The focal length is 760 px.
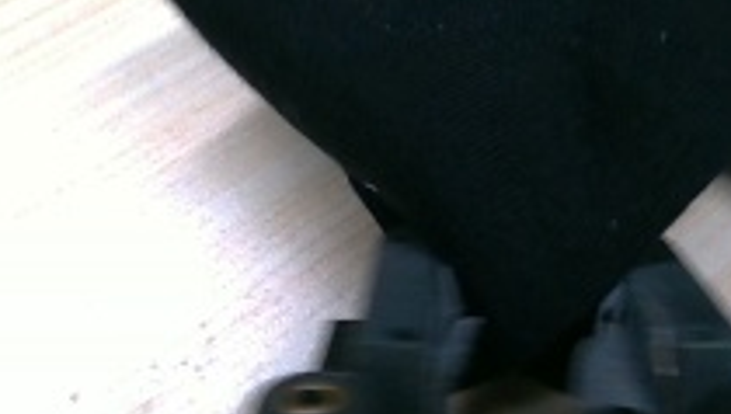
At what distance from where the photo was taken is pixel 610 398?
2.98 inches

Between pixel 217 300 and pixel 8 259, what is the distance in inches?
1.34

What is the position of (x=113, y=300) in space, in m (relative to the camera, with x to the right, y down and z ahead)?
(-0.038, 0.015, 0.120)

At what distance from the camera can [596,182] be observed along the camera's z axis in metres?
0.086

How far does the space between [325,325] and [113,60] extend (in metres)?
0.065

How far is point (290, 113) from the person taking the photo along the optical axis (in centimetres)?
9.7

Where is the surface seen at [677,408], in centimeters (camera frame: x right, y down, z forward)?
(3.0, 1.9, 6.9)

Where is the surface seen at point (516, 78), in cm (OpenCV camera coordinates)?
(1.8, -1.5, 9.0)

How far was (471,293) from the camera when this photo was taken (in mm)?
87

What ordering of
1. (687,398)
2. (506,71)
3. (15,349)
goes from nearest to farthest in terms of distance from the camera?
(687,398), (506,71), (15,349)

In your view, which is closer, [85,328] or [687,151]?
[687,151]

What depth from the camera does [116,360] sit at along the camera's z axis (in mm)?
115

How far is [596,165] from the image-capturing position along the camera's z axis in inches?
3.42

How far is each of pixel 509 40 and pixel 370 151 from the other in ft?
0.070

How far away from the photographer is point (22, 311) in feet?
0.394

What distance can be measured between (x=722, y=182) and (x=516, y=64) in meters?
0.056

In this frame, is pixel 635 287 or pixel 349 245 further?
pixel 349 245

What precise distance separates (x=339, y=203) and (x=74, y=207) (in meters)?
0.043

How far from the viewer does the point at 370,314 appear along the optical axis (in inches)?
3.06

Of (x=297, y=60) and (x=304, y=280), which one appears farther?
(x=304, y=280)

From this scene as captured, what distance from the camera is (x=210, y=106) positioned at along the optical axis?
137 mm

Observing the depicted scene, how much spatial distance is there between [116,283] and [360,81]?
0.181 ft

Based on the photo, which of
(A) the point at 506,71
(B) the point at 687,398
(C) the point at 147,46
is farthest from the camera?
(C) the point at 147,46
